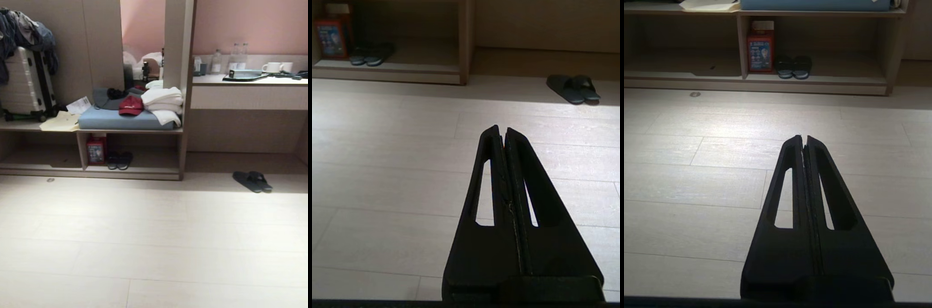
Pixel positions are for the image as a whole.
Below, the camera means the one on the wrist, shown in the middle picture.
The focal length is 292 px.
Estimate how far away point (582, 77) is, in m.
1.526
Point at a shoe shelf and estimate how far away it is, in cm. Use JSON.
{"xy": [407, 76], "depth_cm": 153.2}
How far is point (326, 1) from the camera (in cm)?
157.3
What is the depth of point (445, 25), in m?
1.834
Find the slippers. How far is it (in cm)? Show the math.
Location: (572, 91)
Edge pixels: (551, 89), (595, 89)
Size in the image = 595 - 551 = 44 px
Physical size ~ 22.4 cm
Depth = focal length * physical size / size in the image = 292 * 22.4 / 44 = 148.7 cm
